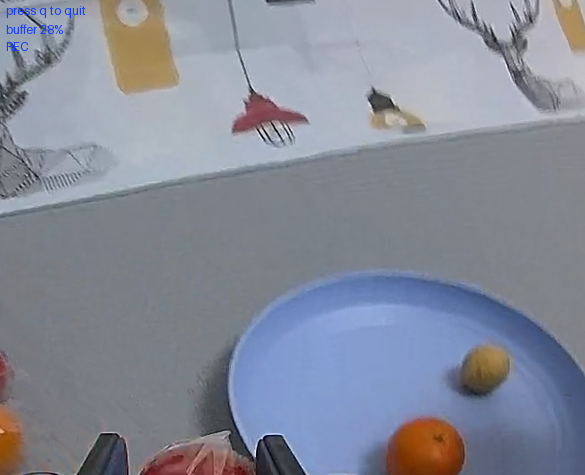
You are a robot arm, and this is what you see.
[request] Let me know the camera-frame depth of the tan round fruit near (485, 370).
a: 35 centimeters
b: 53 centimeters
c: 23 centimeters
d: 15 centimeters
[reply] a
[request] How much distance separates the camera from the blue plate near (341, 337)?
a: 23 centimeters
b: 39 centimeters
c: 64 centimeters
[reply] b
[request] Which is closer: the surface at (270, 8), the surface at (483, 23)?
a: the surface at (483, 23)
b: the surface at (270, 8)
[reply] b
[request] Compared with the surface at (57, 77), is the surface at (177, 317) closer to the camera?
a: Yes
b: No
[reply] a
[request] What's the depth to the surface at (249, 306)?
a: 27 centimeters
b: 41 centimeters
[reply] b
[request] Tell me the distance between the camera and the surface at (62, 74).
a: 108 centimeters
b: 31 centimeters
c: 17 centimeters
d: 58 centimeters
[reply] d
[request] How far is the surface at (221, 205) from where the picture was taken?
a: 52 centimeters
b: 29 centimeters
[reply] a
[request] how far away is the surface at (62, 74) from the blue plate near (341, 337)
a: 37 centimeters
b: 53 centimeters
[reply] a
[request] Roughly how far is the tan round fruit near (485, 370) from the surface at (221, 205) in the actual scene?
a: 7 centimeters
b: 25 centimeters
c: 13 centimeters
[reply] b
